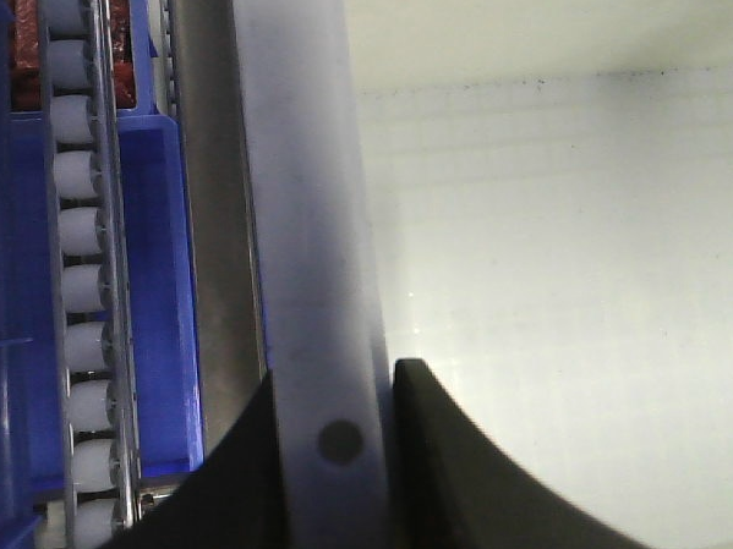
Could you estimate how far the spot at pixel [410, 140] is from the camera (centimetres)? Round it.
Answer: Approx. 32 cm.
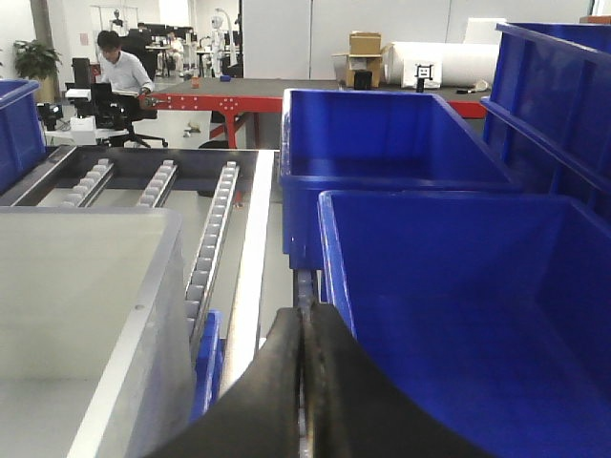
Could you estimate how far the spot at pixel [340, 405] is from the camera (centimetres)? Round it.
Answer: Approx. 8 cm.
